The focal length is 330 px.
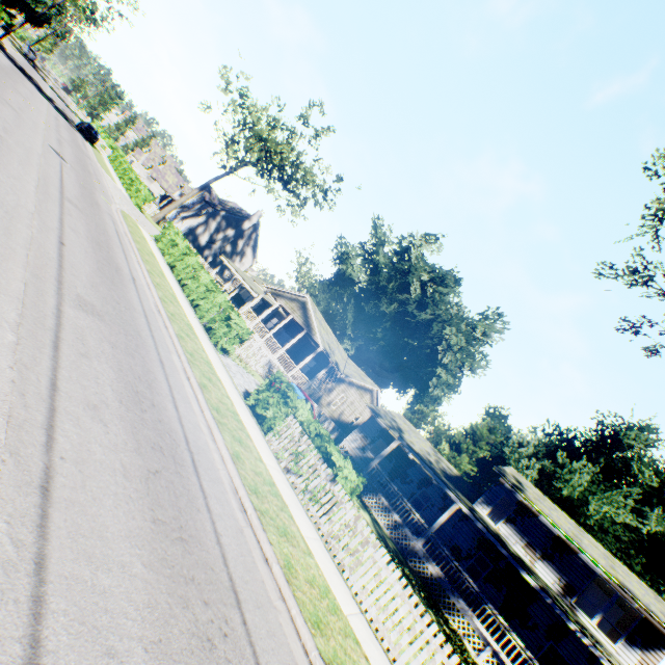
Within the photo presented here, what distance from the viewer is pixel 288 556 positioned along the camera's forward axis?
6.50m

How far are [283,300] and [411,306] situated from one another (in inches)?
1311

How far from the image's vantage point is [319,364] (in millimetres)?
31484

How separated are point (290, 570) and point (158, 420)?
3.72 meters

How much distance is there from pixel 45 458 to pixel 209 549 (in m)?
2.54

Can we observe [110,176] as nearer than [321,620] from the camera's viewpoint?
No

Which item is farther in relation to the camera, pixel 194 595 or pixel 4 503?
pixel 194 595

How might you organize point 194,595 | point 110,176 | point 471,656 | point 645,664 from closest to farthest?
1. point 194,595
2. point 471,656
3. point 645,664
4. point 110,176

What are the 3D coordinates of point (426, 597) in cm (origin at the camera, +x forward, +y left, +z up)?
(1575, -445, -1258)

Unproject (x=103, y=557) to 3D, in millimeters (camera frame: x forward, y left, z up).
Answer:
(3322, 2289, -2248)

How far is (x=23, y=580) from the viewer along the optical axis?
261 centimetres

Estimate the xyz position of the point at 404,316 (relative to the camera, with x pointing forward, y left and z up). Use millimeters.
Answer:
(61094, -13269, 2959)

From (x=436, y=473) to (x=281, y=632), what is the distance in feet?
59.9

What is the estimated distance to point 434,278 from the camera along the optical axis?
58875mm

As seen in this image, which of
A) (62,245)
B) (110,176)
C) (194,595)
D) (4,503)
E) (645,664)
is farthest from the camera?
(110,176)

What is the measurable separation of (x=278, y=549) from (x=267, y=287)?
1086 inches

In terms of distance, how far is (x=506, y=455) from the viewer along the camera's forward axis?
129 feet

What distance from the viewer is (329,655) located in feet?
17.3

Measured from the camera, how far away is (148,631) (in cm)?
317

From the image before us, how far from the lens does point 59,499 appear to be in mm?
3371

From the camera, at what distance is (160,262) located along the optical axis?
19.4 metres

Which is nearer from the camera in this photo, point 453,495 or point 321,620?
point 321,620

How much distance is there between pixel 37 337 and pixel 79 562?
3.44 meters
